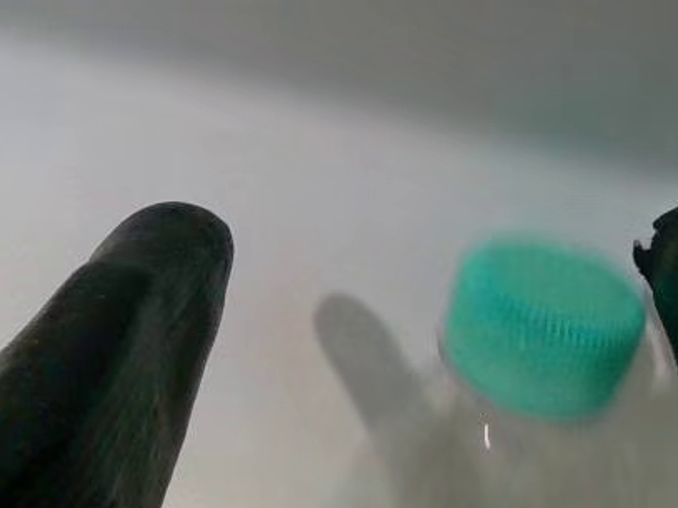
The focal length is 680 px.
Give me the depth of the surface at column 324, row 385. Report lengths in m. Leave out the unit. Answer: 0.201
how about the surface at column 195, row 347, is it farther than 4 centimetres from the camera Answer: yep
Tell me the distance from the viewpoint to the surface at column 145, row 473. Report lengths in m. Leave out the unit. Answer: 0.074
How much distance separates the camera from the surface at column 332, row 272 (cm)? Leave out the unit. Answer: 17.5
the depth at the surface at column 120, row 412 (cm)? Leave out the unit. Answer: 6.6
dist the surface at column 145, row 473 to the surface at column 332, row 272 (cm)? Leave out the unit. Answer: 10.4
